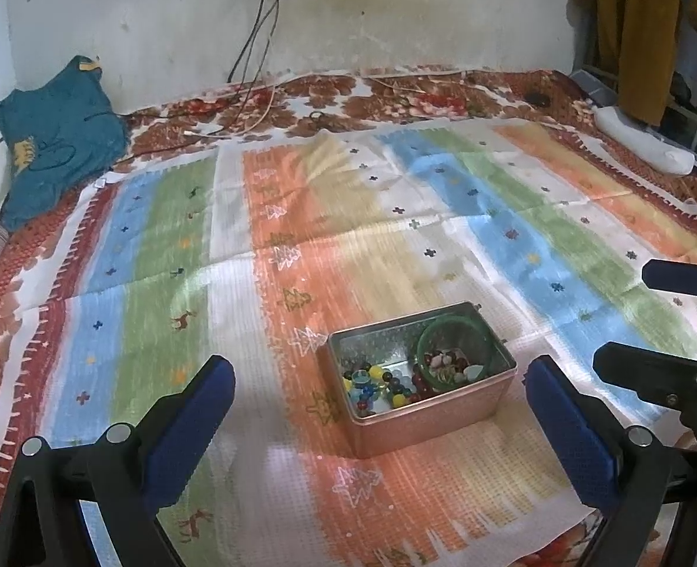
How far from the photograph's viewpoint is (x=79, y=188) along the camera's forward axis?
2.162 feet

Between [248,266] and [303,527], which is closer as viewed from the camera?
[303,527]

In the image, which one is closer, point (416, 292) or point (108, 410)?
point (108, 410)

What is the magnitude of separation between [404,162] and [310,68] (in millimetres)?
585

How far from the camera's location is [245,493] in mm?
250

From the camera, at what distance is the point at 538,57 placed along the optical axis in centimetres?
107.1

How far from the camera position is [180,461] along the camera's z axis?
7.7cm

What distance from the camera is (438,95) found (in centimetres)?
96.4

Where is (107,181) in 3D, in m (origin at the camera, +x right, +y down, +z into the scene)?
(-0.567, -0.223, 0.680)

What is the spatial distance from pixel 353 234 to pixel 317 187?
0.562 feet

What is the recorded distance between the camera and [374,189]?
1.992 ft

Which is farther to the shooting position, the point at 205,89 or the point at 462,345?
the point at 205,89

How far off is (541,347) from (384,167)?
0.463 m

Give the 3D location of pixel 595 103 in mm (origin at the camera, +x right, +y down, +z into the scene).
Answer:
(887, -645, 961)

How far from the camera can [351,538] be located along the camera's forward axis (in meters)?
0.219

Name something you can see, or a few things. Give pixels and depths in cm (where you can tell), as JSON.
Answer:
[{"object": "teal garment", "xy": [56, 137]}, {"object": "copper-coloured metal tin", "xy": [435, 422], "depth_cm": 27.0}, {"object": "green bangle", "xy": [456, 346]}, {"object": "striped cloth", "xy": [315, 237], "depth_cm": 51.3}]

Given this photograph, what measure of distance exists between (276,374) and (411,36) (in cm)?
113.7

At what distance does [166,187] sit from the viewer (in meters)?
0.641
